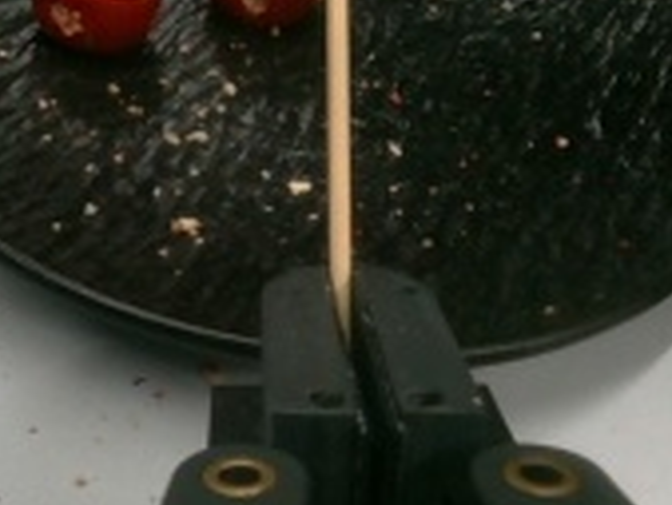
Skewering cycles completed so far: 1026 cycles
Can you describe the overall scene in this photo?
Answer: A dark gripper holds a thin wooden stick over a round, textured black plate scattered with pale crumbs. Two shiny red round items are partly visible at the top left. The plate rests on a light surface that also has a few specks on it.
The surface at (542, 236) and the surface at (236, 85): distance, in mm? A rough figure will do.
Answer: Roughly 78 millimetres.
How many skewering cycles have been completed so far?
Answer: So far, 1026 skewering cycles have been completed.
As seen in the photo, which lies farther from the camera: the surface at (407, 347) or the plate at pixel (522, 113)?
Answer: The plate at pixel (522, 113).
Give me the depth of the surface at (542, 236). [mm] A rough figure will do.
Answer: Roughly 181 millimetres.
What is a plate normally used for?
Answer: It is normally used for serving or holding food.
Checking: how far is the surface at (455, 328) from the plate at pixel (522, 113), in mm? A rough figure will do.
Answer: Roughly 82 millimetres.
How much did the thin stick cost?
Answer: The photo can't show that.
